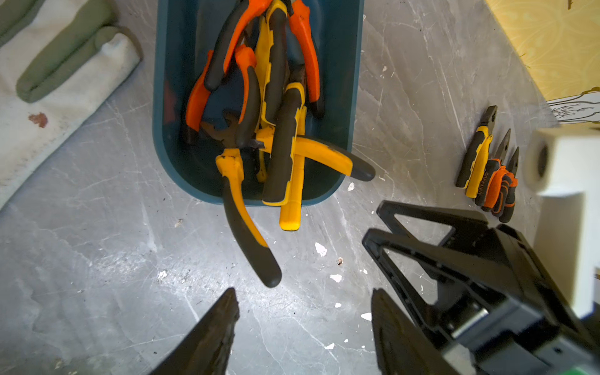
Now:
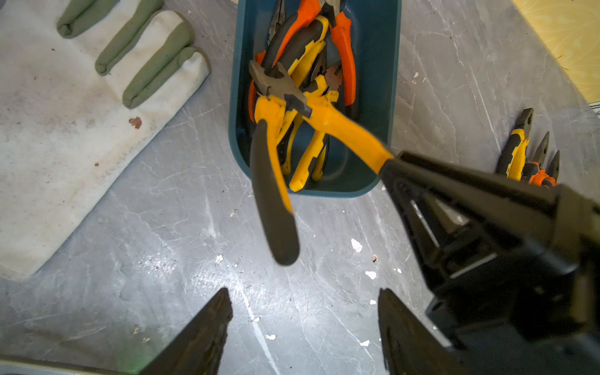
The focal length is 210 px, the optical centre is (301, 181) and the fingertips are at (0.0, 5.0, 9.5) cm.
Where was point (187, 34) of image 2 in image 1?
[106, 10]
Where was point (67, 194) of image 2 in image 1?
out of view
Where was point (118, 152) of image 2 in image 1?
[16, 158]
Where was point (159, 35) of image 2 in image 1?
[65, 9]
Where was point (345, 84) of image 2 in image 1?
[308, 79]
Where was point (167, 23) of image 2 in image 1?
out of view
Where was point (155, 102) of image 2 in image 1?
[66, 95]
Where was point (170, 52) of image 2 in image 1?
[81, 32]
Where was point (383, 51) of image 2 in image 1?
[345, 42]
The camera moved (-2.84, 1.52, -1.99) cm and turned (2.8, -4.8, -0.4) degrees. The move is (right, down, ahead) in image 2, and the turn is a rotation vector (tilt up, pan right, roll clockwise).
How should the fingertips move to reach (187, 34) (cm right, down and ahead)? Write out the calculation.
Match in image 1: (106, 10)
Lens distortion: small
Without the rotation = (106, 10) rotated by (-2.8, 4.8, 0.4) degrees = (143, 36)
Disparity in x = 143 - 187 = -44 px
Pixels from centre = 143 - 301 = -158 px
Depth = (focal length · move right - pixels from centre · move ahead) / disparity = (210 · (-2.84) - (-158) · (-1.99)) / (-44) = (-596.4 - 314.42) / (-44) = -910.82 / (-44) = 20.7 cm
Right of the camera ≈ -11.3 cm
Down from the camera ≈ -13.6 cm
Offset = (right, down, depth) - fingertips = (-11.3, -13.6, 20.7) - (0.0, 5.0, 9.5) = (-11.3, -18.6, 11.2) cm
Between the fingers? no
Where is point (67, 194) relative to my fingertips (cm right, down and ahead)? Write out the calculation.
Match in image 1: out of view, so can't triangulate
Depth ≈ 18.2 cm
Right of the camera ≈ -20.5 cm
Down from the camera ≈ 1.1 cm
Offset = (right, down, depth) - fingertips = (-20.5, 1.1, 18.2) - (0.0, 5.0, 9.5) = (-20.5, -3.9, 8.7) cm
Between the fingers? no
